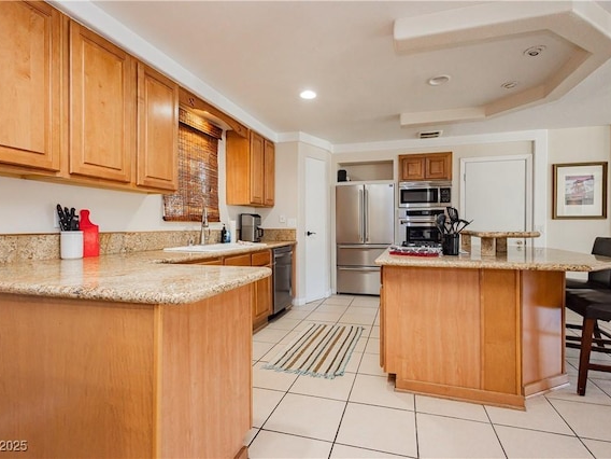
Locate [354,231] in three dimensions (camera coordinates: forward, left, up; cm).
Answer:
(492, -76, -2)

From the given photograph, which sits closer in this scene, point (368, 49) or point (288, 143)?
point (368, 49)

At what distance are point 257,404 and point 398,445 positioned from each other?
2.77ft

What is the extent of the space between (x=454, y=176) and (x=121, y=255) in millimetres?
4300

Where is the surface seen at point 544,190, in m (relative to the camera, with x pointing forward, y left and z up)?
(4.24, -3.22, 0.53)

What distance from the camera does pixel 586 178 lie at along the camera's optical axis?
4.13 metres

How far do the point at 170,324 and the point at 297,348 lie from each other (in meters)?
2.03

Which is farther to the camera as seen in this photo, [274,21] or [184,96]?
[184,96]

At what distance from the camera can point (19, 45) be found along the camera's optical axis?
5.02ft

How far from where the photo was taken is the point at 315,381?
7.40 feet

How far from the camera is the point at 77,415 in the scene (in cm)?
104

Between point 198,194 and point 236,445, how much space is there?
251cm

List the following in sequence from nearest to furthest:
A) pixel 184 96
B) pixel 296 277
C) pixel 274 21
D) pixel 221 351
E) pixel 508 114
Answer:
pixel 221 351 → pixel 274 21 → pixel 184 96 → pixel 508 114 → pixel 296 277

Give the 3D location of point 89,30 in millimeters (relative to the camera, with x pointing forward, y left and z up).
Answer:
(1895, 1261, 1162)

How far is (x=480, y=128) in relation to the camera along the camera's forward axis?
13.8ft

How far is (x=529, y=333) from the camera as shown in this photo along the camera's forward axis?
76.1 inches

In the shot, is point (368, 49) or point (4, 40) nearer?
point (4, 40)

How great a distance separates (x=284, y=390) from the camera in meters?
2.14

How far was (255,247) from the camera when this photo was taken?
10.6ft

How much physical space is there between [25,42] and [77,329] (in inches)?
57.2

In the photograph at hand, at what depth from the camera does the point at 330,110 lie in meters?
3.57

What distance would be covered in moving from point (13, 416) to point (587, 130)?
19.4 ft

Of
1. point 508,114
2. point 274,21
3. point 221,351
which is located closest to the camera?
point 221,351
